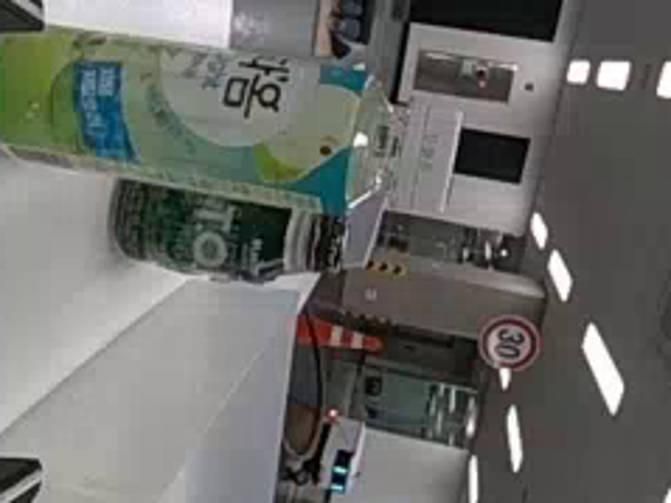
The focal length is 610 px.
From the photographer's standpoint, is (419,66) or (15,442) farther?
(419,66)

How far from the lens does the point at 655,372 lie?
14.000 feet

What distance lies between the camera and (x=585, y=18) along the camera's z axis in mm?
9671

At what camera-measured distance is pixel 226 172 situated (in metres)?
0.222

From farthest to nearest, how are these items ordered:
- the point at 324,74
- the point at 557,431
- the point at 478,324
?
1. the point at 478,324
2. the point at 557,431
3. the point at 324,74

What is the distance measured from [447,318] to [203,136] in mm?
8377

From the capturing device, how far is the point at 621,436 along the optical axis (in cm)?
466.2

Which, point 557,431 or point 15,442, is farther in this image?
point 557,431

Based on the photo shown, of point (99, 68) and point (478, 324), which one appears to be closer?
point (99, 68)

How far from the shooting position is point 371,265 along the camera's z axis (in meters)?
8.495

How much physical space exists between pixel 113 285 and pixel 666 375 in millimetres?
4469

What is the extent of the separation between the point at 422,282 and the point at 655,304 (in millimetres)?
3976

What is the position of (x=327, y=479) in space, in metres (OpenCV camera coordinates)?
(-0.096, 2.488, 6.660)

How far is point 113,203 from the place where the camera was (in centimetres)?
35.4

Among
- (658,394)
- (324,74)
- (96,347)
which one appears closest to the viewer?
(324,74)

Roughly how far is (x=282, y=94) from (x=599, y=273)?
21.110 feet

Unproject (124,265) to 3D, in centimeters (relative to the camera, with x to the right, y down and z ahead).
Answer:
(-13.7, 0.9, 39.3)

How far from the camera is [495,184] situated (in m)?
10.912

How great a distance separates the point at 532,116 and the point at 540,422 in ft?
18.189

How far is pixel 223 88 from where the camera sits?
21.5 cm

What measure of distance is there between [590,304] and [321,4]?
13.030 ft

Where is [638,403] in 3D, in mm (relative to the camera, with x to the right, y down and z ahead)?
(2220, 1112, 4457)

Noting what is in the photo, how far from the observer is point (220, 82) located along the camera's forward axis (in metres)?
0.216
